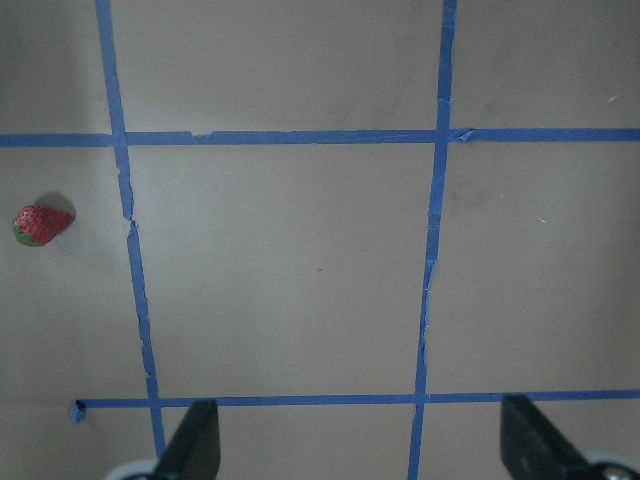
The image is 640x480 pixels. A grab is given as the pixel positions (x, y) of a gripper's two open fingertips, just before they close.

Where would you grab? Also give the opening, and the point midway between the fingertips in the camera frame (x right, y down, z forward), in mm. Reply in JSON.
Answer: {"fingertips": [[22, 191], [64, 250]], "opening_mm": 53, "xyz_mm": [-216, -16, 360]}

